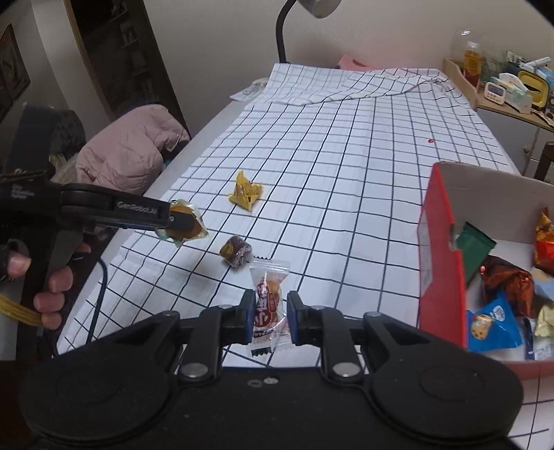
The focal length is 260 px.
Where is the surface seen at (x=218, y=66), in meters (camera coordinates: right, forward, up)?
(-0.244, 0.977, 0.770)

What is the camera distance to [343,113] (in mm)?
575

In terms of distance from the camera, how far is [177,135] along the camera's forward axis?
1025 millimetres

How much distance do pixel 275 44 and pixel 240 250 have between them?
96.6cm

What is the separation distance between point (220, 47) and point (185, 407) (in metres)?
1.235

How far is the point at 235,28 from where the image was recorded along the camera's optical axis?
32.25 inches

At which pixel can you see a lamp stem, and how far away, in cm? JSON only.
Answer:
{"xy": [278, 32], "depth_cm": 68.2}

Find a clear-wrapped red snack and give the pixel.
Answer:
(268, 304)

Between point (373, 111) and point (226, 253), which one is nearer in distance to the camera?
point (226, 253)

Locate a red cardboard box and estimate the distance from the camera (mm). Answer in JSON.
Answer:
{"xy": [439, 262], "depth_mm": 202}

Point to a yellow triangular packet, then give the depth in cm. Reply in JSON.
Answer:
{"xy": [246, 192], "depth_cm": 38.3}

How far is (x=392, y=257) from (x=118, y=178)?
962mm

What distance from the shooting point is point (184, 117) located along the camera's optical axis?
1.241m

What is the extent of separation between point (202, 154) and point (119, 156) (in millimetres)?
566

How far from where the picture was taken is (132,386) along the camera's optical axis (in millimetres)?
45

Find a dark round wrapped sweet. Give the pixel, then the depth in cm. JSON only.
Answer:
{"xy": [235, 250], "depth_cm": 31.6}

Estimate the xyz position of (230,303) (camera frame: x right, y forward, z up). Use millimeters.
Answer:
(-50, 295, -79)

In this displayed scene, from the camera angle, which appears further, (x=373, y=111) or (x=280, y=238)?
(x=373, y=111)

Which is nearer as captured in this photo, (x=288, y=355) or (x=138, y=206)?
(x=138, y=206)

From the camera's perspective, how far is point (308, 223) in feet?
1.170

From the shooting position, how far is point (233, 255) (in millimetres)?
315

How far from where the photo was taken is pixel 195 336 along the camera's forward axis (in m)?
0.074
